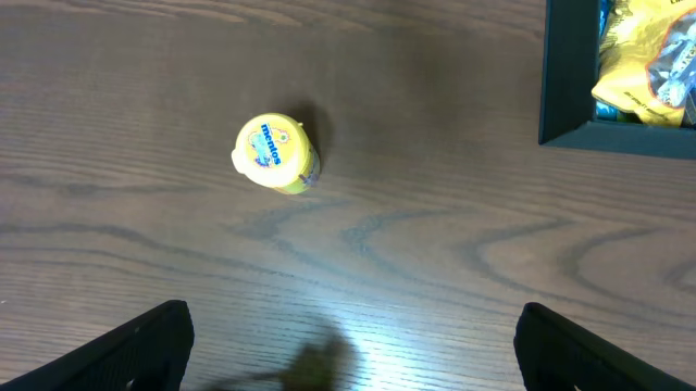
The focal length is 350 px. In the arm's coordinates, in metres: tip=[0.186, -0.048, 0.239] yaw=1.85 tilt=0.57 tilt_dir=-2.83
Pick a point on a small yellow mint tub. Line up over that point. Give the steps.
Small yellow mint tub: pixel (274, 153)
Going straight down, the gripper lands at: (355, 259)
Offset right in the picture ≈ -0.059 m
Offset up in the picture ≈ 0.084 m
Picture right, in the arm's axes = (cos(yaw), sin(yaw)) = (cos(1.85), sin(1.85)) = (-0.276, 0.961)
Picture up, in the arm's axes = (-sin(yaw), cos(yaw)) = (-0.961, -0.276)
Move = offset right · picture right + offset up · picture up = -0.059 · (-0.276, 0.961) + 0.084 · (-0.961, -0.276) = (-0.064, -0.080) m
Goal = tip + move = (0.186, -0.048) + (-0.064, -0.080) = (0.122, -0.128) m
Distance to move = √((-0.064)² + (-0.080)²) = 0.102 m
Lined up already (within 0.02 m)? 0.102 ≥ 0.02, so no
